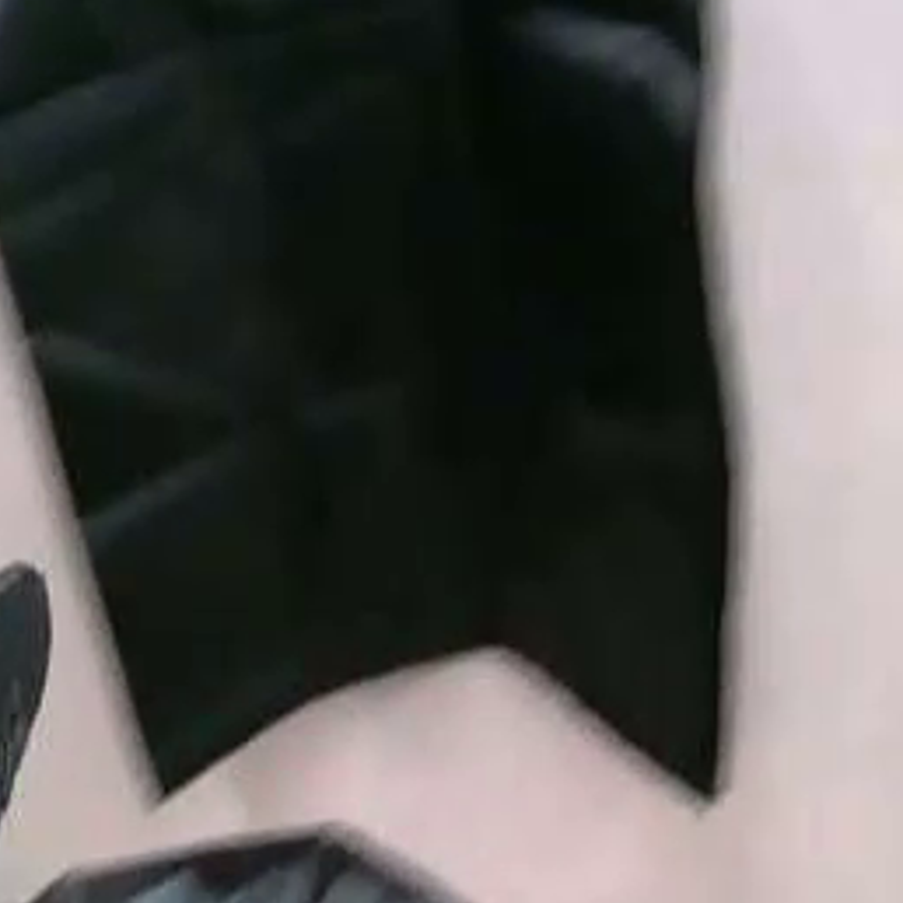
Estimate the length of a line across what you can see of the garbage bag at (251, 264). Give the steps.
Actual span: about 24.8 cm
Edge pixels: (1, 264), (705, 264)
Apparent span = 705 - 1 = 704 px
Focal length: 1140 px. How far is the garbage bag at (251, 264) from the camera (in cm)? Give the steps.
Depth = focal length * actual span / apparent span = 1140 * 24.8 / 704 = 40.2 cm
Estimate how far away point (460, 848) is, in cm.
60.3
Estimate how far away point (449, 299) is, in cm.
45.8
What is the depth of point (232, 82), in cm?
41.7
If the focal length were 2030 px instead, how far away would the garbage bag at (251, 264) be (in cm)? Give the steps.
Depth = focal length * actual span / apparent span = 2030 * 24.8 / 704 = 71.5 cm
